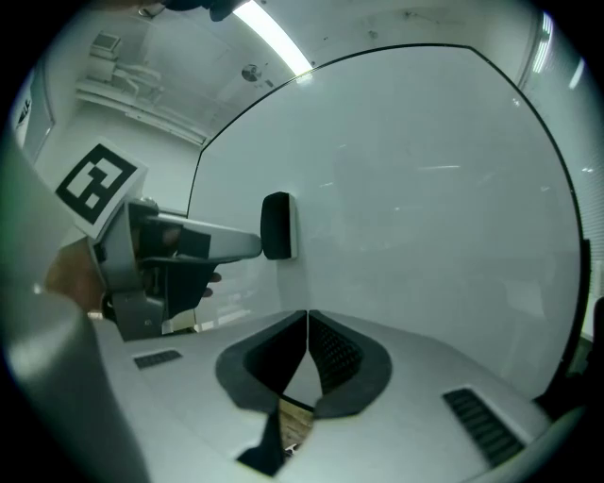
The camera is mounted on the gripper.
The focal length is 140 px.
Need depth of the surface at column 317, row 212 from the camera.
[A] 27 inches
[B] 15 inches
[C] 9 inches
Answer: [C]
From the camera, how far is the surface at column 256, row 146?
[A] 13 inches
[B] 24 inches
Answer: [A]
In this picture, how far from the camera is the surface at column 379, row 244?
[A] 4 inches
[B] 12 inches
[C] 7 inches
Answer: [C]
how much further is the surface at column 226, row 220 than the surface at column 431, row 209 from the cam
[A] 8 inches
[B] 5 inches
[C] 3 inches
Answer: [A]
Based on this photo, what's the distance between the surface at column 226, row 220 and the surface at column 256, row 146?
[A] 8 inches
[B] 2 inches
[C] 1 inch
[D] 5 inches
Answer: [A]
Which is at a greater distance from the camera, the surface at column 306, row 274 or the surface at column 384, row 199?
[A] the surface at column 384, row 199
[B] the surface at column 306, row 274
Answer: [B]
